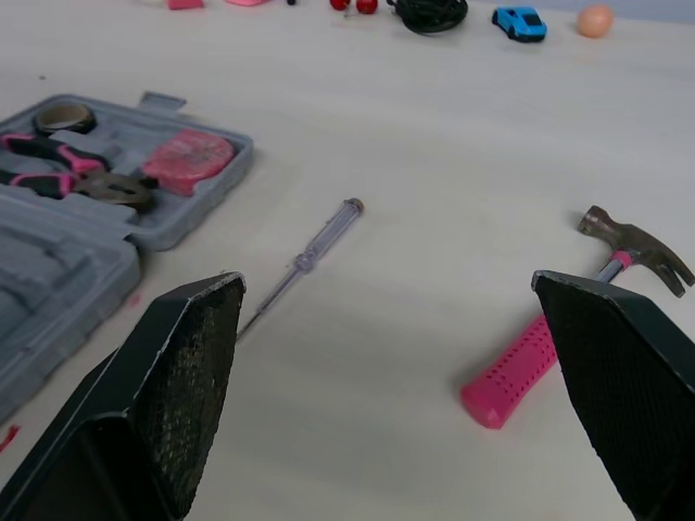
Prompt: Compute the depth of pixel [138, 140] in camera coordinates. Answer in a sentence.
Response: I'd say 33.0 cm.

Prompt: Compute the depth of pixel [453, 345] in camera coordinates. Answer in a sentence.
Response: I'd say 21.6 cm.

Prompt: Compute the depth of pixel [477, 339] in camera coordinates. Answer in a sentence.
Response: I'd say 21.9 cm.

